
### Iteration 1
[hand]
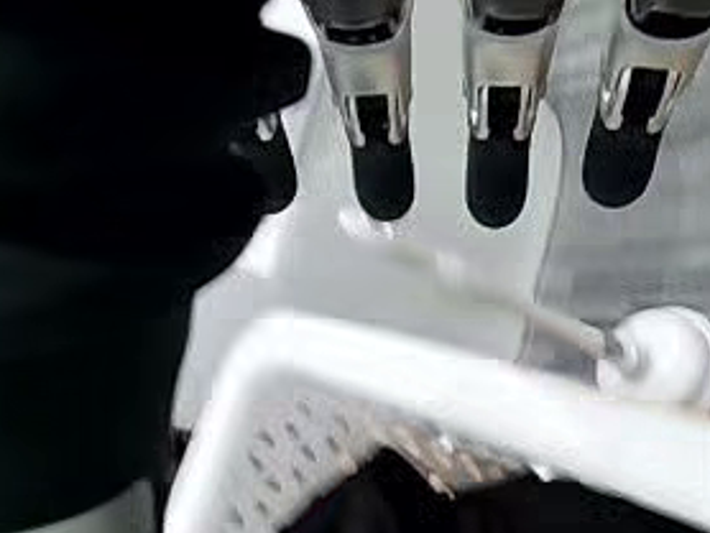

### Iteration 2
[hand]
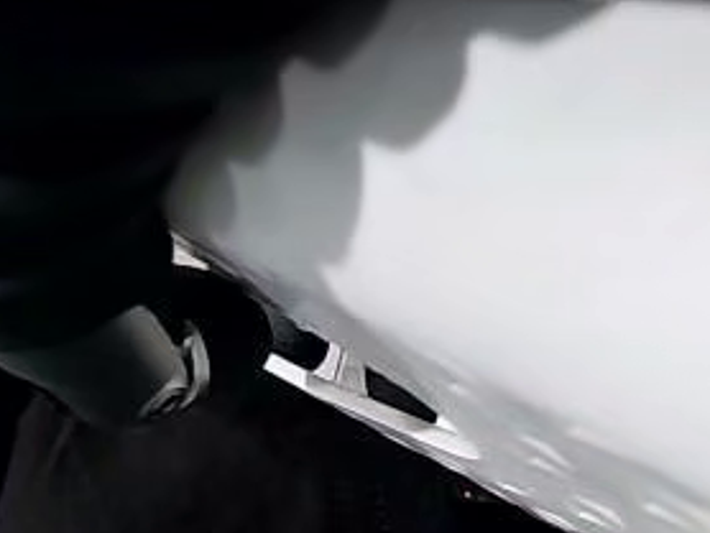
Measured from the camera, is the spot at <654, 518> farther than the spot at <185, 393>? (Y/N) N.
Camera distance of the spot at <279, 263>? ~0.070 metres.
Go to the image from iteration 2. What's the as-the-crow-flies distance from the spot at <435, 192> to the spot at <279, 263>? ~0.019 metres.
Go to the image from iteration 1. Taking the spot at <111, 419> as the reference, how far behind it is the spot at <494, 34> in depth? ~0.093 metres.
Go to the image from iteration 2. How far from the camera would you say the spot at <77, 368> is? ~0.075 metres.
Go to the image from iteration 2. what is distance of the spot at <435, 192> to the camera ~0.056 metres.
